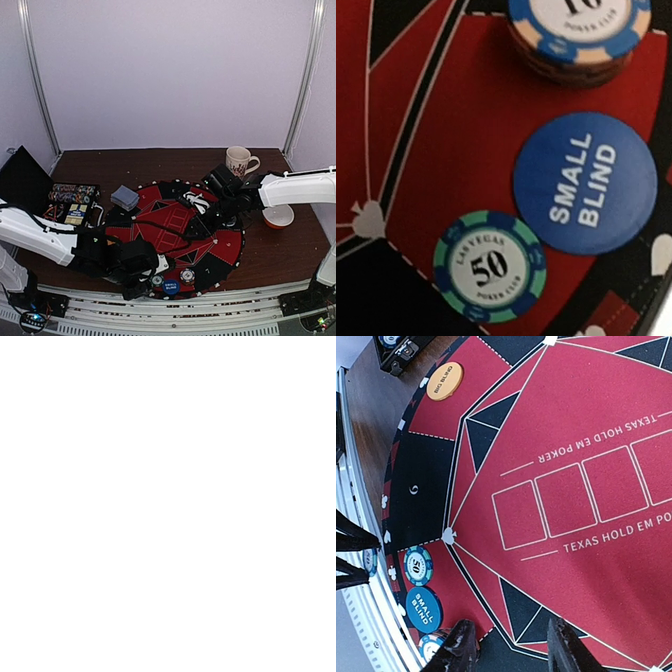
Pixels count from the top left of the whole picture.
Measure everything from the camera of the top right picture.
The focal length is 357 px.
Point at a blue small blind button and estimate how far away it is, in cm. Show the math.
Location: (584, 183)
Edges: (513, 183), (657, 183)
Span in pixels = 657 - 513 = 144 px
Real span ~ 4.9 cm
Distance = focal length * real span / span in pixels = 357 * 4.9 / 144 = 12.1 cm
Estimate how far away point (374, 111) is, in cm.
12.4
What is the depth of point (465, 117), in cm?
12.2
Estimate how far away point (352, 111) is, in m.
0.12
